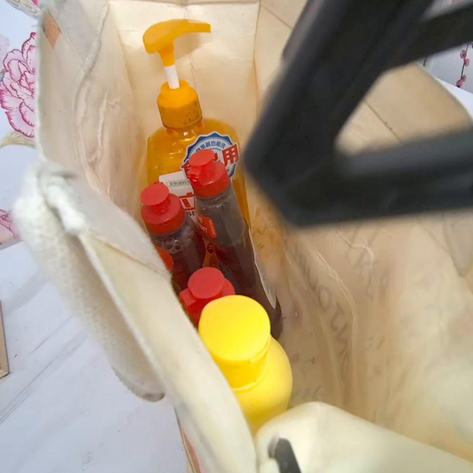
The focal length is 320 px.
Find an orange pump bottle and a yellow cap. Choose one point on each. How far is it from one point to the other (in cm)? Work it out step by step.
Orange pump bottle: at (189, 134), depth ≈ 27.2 cm
Yellow cap: at (233, 319), depth ≈ 12.1 cm
Difference across the image ≈ 13.8 cm
Depth difference = 27.2 - 12.1 = 15.1 cm
Total distance = √(difference across the image² + depth difference²) = √(13.8² + 15.1²) = 20.5 cm
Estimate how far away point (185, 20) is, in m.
0.248
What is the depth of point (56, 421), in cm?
34.7
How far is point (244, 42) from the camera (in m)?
0.264
